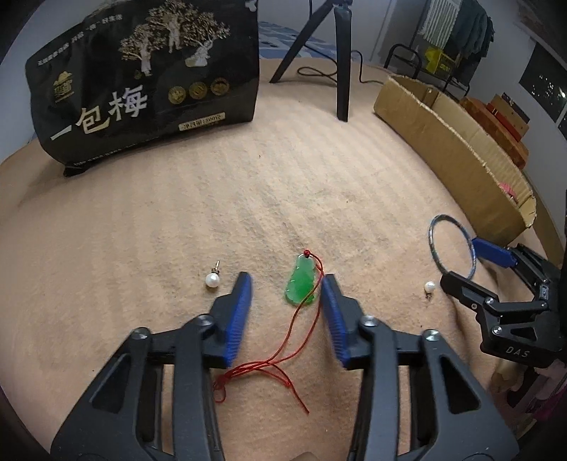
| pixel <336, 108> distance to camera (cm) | 25.7 |
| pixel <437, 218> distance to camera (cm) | 17.4 |
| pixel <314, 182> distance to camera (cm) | 17.4 |
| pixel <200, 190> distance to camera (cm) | 15.5 |
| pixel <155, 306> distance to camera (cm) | 10.6 |
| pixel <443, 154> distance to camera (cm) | 18.8 |
